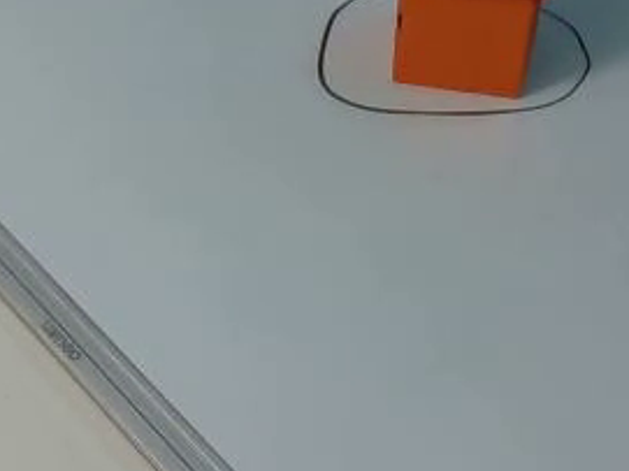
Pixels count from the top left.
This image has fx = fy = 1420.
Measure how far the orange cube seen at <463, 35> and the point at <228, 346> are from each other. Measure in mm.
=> 154 mm
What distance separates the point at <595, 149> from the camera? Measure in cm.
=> 55.6 cm
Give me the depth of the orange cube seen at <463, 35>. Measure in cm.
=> 55.2 cm
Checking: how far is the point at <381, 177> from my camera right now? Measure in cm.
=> 54.7 cm
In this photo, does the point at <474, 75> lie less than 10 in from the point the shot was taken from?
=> no
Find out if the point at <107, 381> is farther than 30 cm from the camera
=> yes
